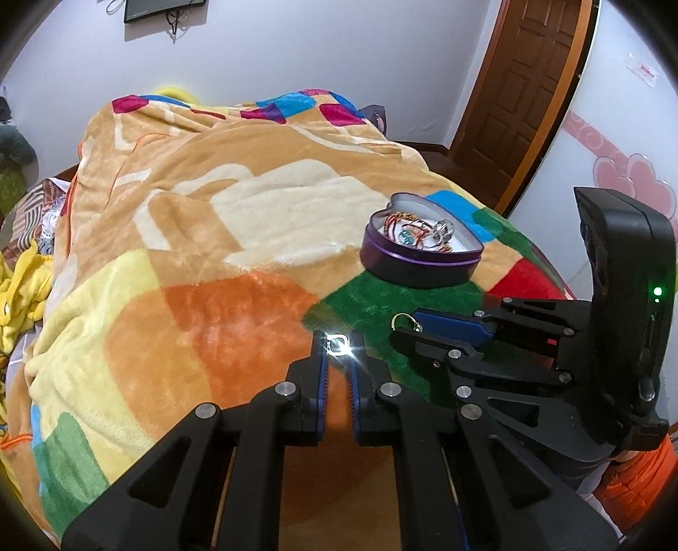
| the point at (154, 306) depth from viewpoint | 12.0 cm |
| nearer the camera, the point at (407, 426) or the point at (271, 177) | the point at (407, 426) |
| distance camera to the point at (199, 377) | 9.7 cm |
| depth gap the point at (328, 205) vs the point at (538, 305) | 12.2 cm |
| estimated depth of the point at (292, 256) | 20.0 cm |
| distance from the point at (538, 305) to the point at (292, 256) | 18.7 cm |
